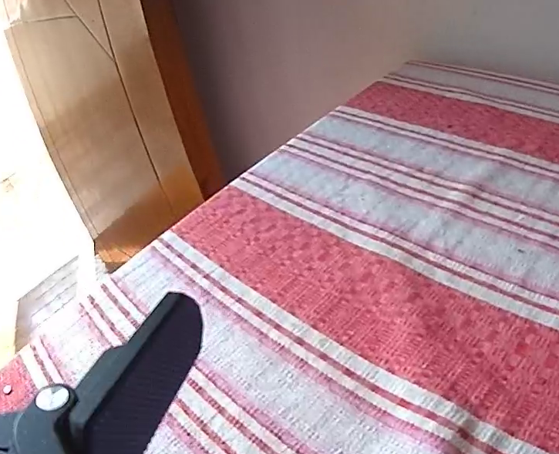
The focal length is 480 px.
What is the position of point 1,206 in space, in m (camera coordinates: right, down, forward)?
(-1.376, -0.045, 2.031)

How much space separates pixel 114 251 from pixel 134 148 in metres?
0.57

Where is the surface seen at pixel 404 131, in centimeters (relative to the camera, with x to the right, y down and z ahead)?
(8.2, -6.3, 30.1)

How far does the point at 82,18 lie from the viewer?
22.34 inches

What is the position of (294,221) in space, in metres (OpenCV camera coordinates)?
(0.008, -0.003, 0.253)

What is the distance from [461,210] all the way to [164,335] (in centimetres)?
17.7

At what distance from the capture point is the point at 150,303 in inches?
9.01

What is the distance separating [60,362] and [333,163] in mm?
196

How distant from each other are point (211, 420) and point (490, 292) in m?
0.12

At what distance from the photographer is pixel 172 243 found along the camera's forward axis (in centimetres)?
26.3

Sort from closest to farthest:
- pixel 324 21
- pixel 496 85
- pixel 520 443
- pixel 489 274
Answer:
1. pixel 520 443
2. pixel 489 274
3. pixel 496 85
4. pixel 324 21

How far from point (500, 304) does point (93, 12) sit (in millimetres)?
577

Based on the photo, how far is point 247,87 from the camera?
62.6 centimetres

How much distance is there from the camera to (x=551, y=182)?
22.4 cm

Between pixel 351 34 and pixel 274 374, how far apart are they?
37.4cm

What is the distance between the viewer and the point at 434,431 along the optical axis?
0.473 feet

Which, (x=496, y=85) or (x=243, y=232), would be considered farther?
(x=496, y=85)

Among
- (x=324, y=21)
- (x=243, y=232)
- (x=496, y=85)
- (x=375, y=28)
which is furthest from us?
(x=324, y=21)

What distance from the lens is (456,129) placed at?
0.29 meters

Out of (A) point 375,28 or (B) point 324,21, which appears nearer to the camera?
(A) point 375,28

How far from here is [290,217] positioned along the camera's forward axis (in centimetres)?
25.7

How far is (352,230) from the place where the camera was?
0.24m

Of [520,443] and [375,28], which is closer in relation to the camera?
[520,443]
